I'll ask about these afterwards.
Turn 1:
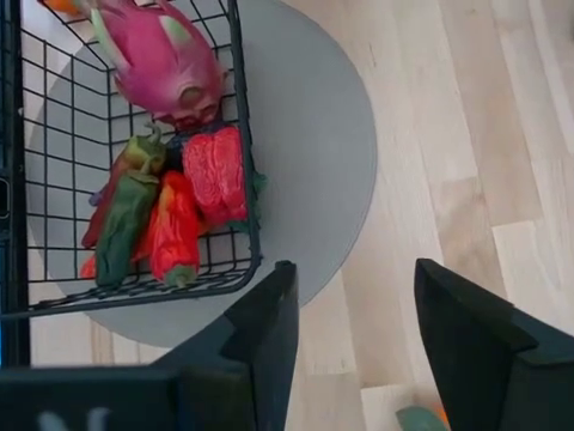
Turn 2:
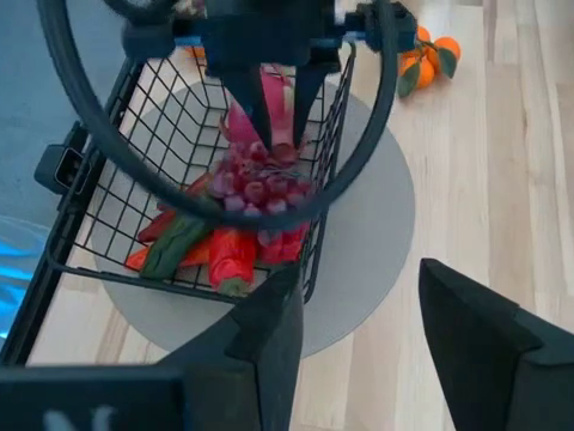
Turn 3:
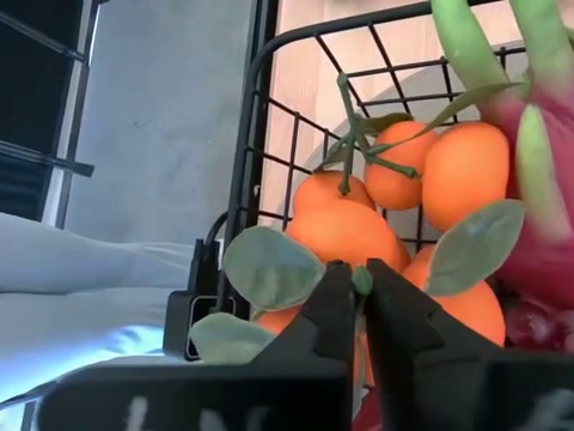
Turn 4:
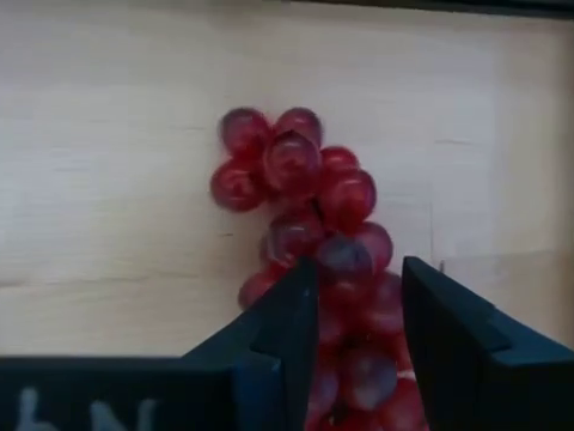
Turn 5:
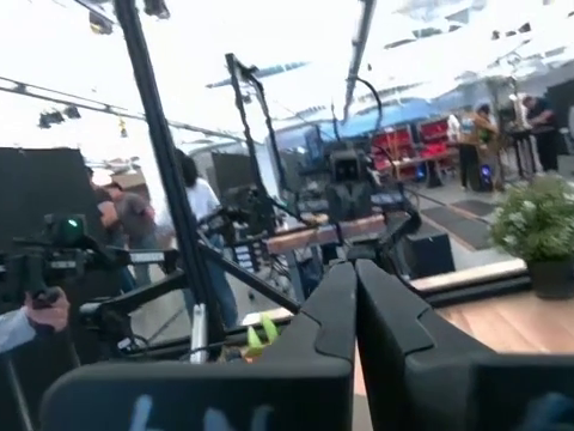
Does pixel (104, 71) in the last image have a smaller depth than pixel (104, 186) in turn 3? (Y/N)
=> N
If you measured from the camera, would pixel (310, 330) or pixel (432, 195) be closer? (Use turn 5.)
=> pixel (310, 330)
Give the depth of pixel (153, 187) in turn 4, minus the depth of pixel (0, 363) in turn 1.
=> -27.0 cm
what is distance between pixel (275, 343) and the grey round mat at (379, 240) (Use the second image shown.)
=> 37.6 cm
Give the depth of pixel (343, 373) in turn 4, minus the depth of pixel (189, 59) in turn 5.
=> -400.7 cm
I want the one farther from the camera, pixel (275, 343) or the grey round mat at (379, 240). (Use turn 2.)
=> the grey round mat at (379, 240)
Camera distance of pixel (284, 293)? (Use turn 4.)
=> 8.3 cm
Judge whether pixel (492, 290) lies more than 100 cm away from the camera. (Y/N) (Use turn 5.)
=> N
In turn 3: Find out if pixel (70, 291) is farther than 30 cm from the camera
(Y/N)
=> Y
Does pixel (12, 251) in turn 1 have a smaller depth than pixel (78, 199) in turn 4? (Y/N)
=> N
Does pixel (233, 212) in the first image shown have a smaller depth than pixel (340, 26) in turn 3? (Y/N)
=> N
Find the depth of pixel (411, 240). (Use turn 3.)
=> 25.4 cm
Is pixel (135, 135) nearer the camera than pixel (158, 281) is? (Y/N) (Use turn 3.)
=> N
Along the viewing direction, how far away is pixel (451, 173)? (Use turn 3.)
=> 13.7 cm
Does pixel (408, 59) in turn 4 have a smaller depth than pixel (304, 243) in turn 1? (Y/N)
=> Y
